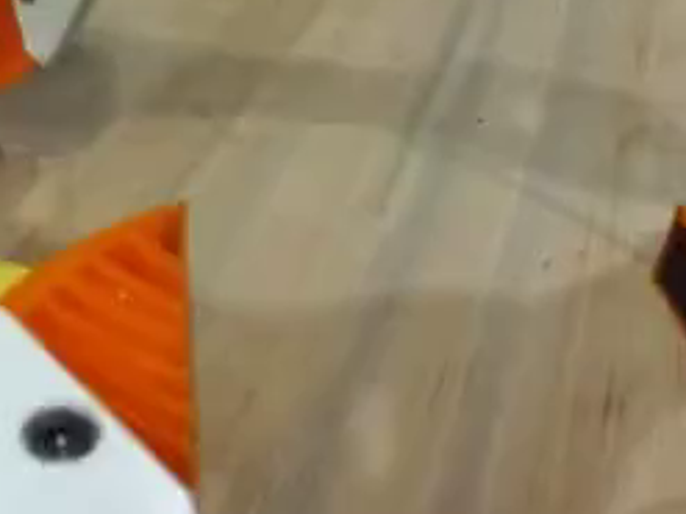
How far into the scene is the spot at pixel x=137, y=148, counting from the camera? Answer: Looks like 49.0 cm.
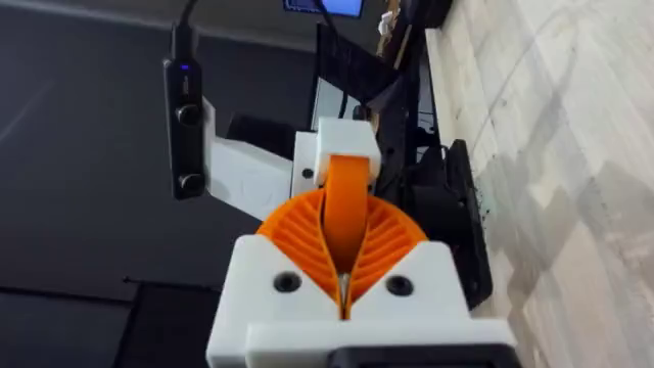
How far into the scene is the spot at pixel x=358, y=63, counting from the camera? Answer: Looks like 82.2 cm.
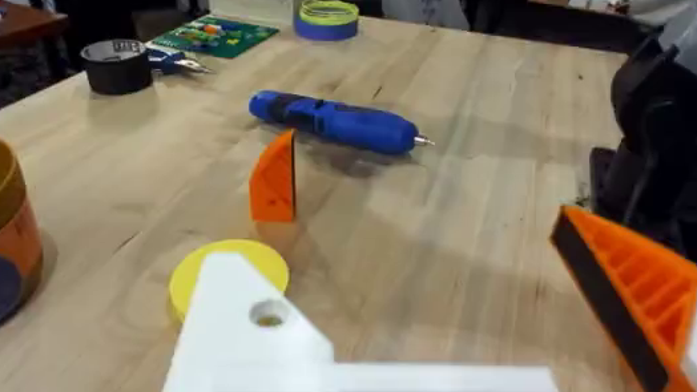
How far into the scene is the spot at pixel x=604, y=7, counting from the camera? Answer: Looks like 170.1 cm.
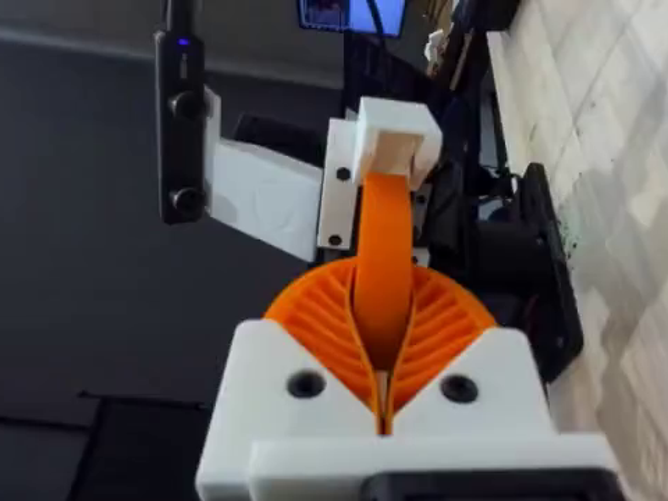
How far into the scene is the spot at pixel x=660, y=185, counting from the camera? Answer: Looks like 29.5 cm.
